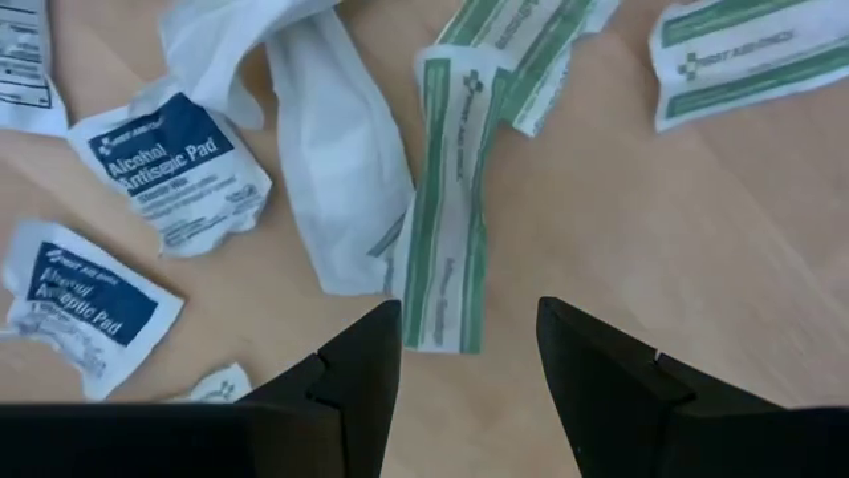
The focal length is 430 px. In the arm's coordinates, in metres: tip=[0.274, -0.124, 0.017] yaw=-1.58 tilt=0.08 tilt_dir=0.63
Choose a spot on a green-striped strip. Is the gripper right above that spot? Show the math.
Green-striped strip: pixel (827, 61)
Going straight down, the gripper lands at: (464, 285)
Gap right in the picture ≈ 0.087 m
Gap up in the picture ≈ 0.061 m
Picture right, in the arm's axes = (cos(yaw), sin(yaw)) = (cos(-1.58), sin(-1.58)) = (-0.009, -1.000)
Picture up, in the arm's axes = (-sin(yaw), cos(yaw)) = (1.000, -0.009)
Move = gap right × picture right + gap up × picture up = 0.087 × (-0.009, -1.000) + 0.061 × (1.000, -0.009) = (0.060, -0.088) m
Goal = tip + move = (0.274, -0.124) + (0.060, -0.088) = (0.334, -0.212) m
Length of the move = √(0.060² + (-0.088)²) = 0.107 m
Lined up (within 0.02 m)? 0.107 ≥ 0.02, so no
